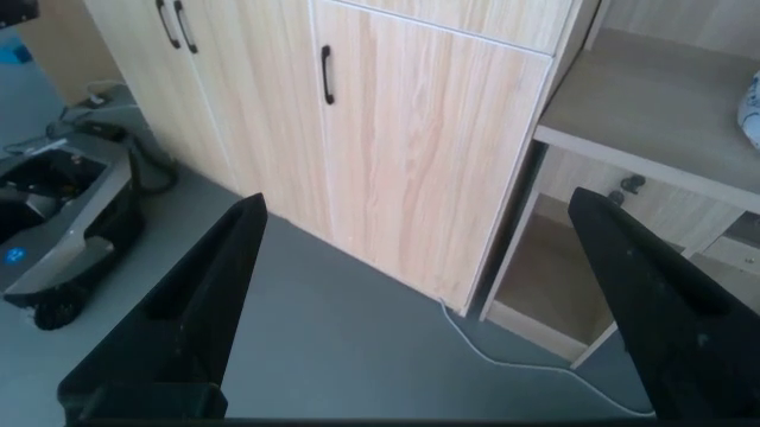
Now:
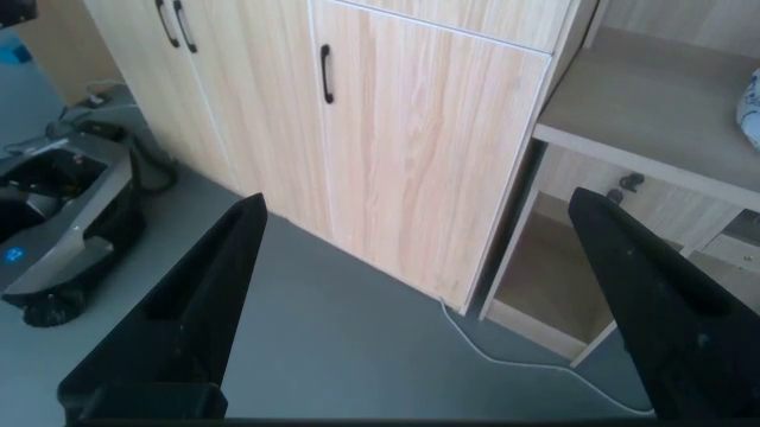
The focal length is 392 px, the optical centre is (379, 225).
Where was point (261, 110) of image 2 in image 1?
[262, 111]
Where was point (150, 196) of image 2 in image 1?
[149, 196]
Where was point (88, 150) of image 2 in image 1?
[87, 150]
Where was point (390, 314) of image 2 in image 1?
[390, 315]
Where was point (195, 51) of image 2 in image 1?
[195, 52]
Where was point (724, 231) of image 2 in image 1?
[726, 234]
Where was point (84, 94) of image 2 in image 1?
[85, 94]
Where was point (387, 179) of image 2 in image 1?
[388, 180]
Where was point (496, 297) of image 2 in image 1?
[497, 298]
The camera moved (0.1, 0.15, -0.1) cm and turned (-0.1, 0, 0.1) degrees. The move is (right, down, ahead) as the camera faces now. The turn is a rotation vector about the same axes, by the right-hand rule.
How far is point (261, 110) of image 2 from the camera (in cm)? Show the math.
Match in image 1: (262, 111)
Lens distortion: small
Without the rotation = (262, 111) rotated by (0.1, 0, -0.1) degrees = (262, 110)
Disparity in x = 262 − 261 = 1 px, too small to triangulate
Estimated depth ≈ 96.3 cm
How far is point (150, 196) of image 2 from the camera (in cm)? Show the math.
Match in image 1: (149, 196)
Lens distortion: small
Without the rotation = (149, 196) rotated by (0.1, 0, -0.1) degrees = (149, 196)
Disparity in x = 149 − 150 = -1 px, too small to triangulate
Estimated depth ≈ 139.7 cm
